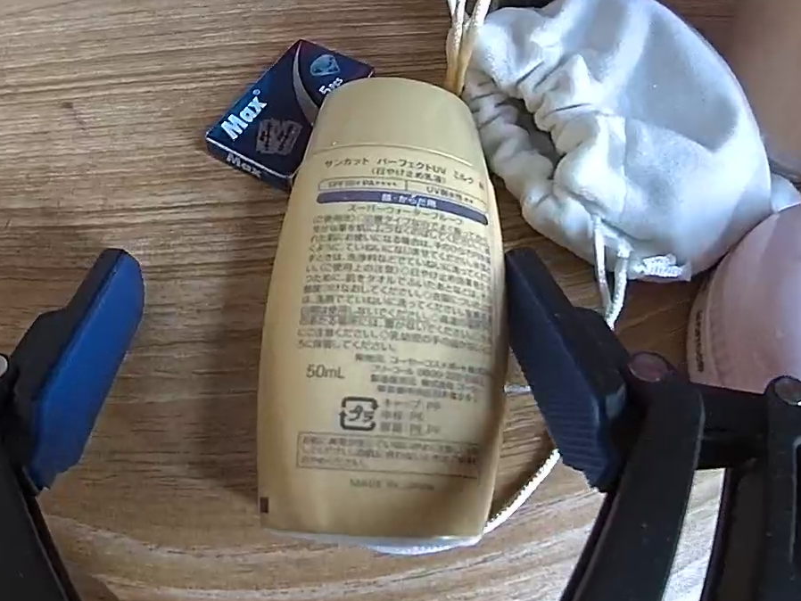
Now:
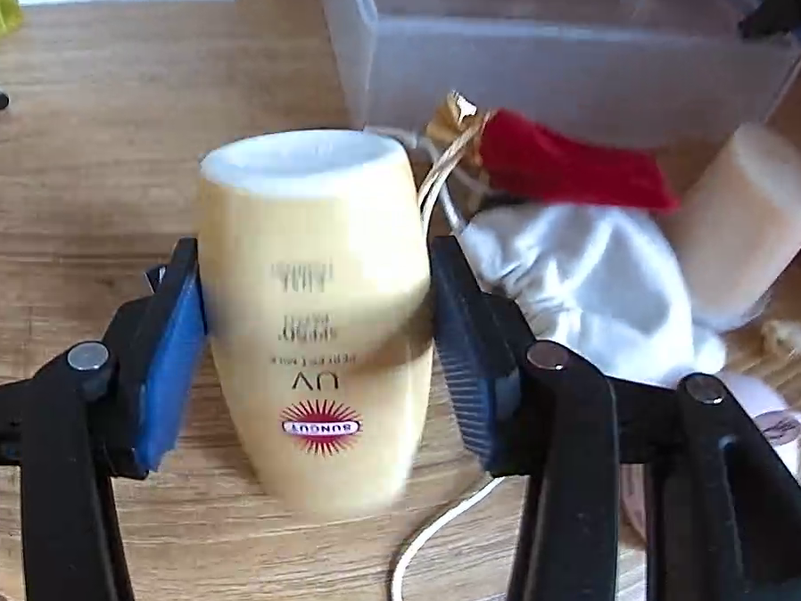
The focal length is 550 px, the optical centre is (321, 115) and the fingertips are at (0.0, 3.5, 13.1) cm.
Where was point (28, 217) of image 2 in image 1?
out of view
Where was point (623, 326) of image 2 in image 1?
[680, 138]
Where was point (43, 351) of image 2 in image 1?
out of view
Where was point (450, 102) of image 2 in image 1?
out of view
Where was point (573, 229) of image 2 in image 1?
[604, 23]
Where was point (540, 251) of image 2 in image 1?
[564, 49]
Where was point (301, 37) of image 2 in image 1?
out of view
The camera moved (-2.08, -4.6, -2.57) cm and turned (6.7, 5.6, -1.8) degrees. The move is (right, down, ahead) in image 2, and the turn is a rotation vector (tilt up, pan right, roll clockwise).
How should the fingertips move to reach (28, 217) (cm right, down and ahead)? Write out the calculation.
Match in image 1: out of view, so can't triangulate
Depth ≈ 19.1 cm
Right of the camera ≈ -11.5 cm
Down from the camera ≈ 4.0 cm
Offset = (right, down, depth) − fingertips = (-11.5, 4.0, 19.1) − (0.0, 3.5, 13.1) = (-11.5, 0.5, 6.0) cm
If I closed now, would that point be between the fingertips? no
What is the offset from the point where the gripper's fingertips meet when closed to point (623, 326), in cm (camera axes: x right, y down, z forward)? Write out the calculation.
Match in image 1: (680, 138)
Lens distortion: too large to triangulate
Depth ≈ 14.4 cm
Right of the camera ≈ 9.4 cm
Down from the camera ≈ 6.6 cm
Offset = (right, down, depth) − fingertips = (9.4, 6.6, 14.4) − (0.0, 3.5, 13.1) = (9.4, 3.1, 1.3) cm
If I closed now, would that point be between the fingertips? no
